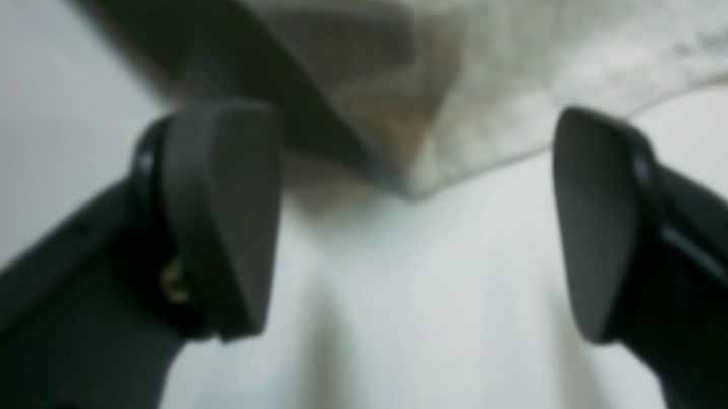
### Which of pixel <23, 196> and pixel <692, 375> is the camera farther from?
Farther: pixel <23, 196>

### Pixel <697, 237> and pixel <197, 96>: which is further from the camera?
The farther one is pixel <197, 96>.

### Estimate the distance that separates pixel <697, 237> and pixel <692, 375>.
Straight line: 1.9 centimeters.

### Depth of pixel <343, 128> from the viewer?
Somewhere near 14.6 centimeters.

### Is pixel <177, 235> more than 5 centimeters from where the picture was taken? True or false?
true

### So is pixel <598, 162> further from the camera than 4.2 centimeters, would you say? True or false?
true

